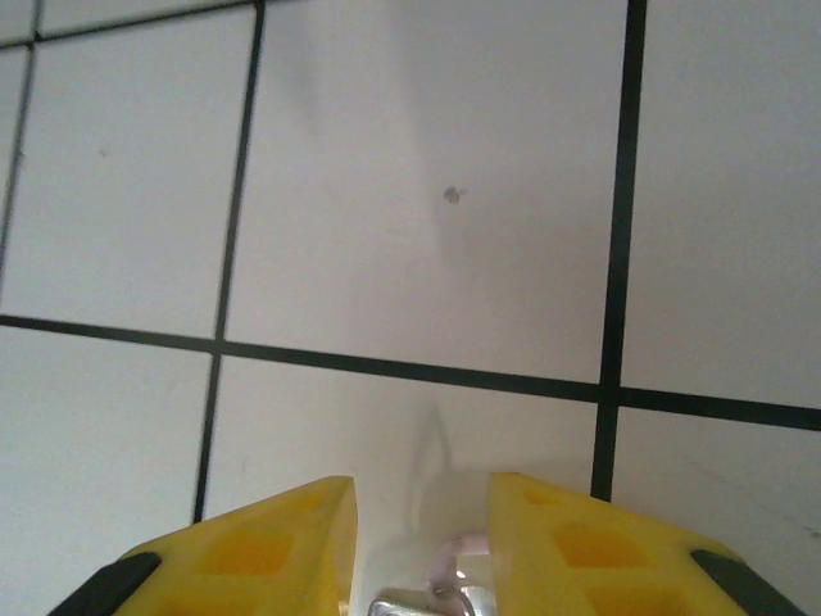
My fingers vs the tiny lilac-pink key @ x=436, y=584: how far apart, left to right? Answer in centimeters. 0.4 to the right
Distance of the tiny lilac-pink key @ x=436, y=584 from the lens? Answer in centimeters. 11.1
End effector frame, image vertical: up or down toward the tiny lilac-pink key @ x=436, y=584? down
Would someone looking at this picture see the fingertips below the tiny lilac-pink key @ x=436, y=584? no
